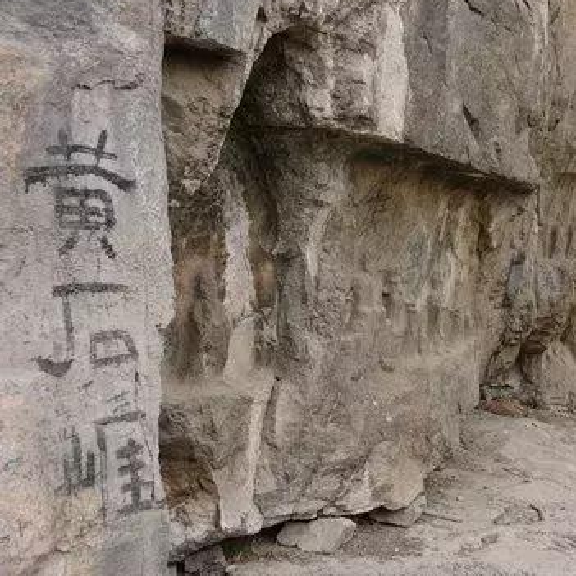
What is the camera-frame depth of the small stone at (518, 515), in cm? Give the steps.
Opposite edges: (492, 519), (543, 516)
Actual span across the line of sight ~ 23.0 cm
Apparent span = sqrt((543 - 492)**2 + (519 - 516)**2) = 51 px
Focal length ~ 910 px
Depth = focal length * actual span / apparent span = 910 * 23.0 / 51 = 410.4 cm
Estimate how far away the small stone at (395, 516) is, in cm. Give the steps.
Opposite edges: (369, 518), (426, 498)
Actual span across the line of sight ~ 25.4 cm
Apparent span = sqrt((426 - 369)**2 + (518 - 498)**2) = 60 px
Depth = focal length * actual span / apparent span = 910 * 25.4 / 60 = 385.2 cm
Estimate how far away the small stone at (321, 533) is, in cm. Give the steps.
Opposite edges: (276, 535), (353, 535)
Actual span across the line of sight ~ 29.2 cm
Apparent span = 353 - 276 = 77 px
Depth = focal length * actual span / apparent span = 910 * 29.2 / 77 = 345.1 cm
